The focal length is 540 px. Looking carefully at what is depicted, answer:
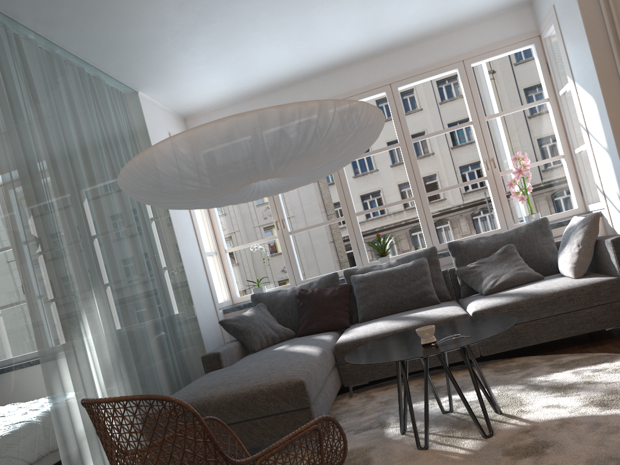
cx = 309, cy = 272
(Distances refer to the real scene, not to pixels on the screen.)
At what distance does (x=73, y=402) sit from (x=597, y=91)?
408 centimetres

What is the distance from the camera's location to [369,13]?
4.21 m

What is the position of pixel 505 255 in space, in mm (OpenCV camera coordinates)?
(1530, -138, 4197)

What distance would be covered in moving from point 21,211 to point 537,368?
10.00 ft

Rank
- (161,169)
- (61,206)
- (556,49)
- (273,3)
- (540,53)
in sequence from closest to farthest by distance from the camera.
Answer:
1. (161,169)
2. (61,206)
3. (273,3)
4. (540,53)
5. (556,49)

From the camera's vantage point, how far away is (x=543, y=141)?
49.9 metres

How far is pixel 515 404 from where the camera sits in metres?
2.73

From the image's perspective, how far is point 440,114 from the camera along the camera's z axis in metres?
56.3

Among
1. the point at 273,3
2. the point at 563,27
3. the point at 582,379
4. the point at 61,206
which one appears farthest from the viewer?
the point at 563,27

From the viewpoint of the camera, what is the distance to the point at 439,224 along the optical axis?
5746 cm

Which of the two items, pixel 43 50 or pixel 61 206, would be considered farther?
pixel 43 50

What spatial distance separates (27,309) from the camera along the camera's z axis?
2.61 m

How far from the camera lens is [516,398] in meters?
2.83

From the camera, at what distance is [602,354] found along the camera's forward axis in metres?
3.20

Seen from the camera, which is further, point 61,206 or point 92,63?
point 92,63

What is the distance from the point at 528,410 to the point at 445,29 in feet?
12.3

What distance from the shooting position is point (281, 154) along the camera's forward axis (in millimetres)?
2437

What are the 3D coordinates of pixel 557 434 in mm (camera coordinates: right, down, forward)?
(1033, 675, 2235)

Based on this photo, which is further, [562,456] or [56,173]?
[56,173]

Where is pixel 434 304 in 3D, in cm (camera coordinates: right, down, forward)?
(98, 25, 422)

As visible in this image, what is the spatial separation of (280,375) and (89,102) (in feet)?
7.65

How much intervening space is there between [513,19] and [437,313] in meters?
2.97

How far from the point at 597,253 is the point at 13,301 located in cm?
358
